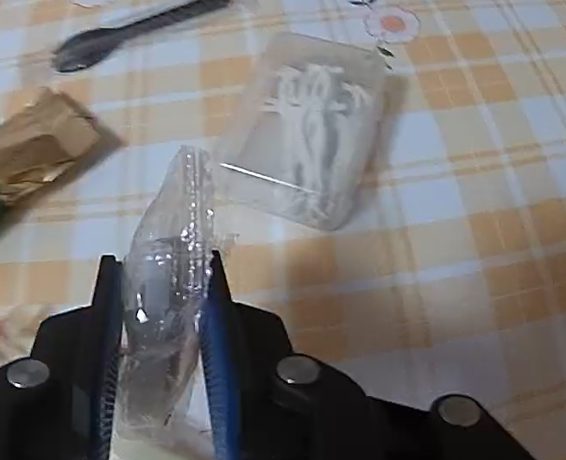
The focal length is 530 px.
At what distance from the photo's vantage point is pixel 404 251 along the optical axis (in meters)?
0.20

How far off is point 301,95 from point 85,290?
4.84 inches

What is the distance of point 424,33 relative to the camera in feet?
0.86

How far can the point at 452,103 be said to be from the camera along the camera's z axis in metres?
0.24

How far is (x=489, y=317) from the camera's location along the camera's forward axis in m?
0.19

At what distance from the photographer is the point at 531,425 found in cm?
17.1

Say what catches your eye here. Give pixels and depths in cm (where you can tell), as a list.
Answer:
- clear plastic wrapper [171,245]
- checked tablecloth [503,72]: 24.7 cm

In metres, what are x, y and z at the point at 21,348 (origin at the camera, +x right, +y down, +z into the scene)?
(-0.099, 0.049, 0.186)

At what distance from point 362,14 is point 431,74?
5.5 centimetres

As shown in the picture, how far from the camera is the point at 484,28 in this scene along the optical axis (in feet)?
0.86

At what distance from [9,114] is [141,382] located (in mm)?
194

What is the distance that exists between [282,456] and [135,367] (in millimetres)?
54

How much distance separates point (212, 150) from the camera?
22.9 cm

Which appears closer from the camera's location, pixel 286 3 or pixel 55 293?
pixel 55 293

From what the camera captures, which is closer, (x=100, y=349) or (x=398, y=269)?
(x=100, y=349)

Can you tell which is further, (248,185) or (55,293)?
(248,185)

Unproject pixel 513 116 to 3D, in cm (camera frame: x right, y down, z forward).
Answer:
(11.2, -4.8, 23.4)

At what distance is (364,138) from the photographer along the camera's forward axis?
22.7cm
